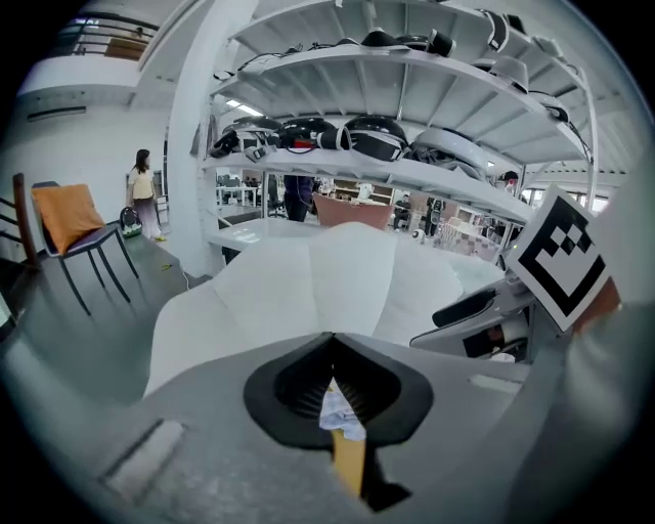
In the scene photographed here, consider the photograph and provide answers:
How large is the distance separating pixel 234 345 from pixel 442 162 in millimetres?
785

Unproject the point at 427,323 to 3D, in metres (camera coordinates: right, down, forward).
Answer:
(0.248, 0.166, 0.340)

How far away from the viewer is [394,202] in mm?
4275

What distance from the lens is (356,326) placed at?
0.375 metres

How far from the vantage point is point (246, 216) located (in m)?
1.180

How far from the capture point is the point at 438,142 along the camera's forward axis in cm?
38.4

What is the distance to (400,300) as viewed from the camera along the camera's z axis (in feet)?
1.205

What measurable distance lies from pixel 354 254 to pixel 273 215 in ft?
12.356

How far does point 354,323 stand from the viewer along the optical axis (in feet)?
1.231

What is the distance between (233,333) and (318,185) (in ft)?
6.068

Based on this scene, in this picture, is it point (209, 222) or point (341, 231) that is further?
point (209, 222)

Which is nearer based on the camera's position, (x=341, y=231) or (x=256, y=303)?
(x=256, y=303)

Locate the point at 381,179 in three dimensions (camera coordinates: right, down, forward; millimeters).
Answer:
(320, -497, 875)

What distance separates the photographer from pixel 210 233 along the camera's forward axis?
80.6cm

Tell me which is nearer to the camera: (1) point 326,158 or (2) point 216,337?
(2) point 216,337

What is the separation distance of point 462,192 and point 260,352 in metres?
0.609

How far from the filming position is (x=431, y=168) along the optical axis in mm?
363
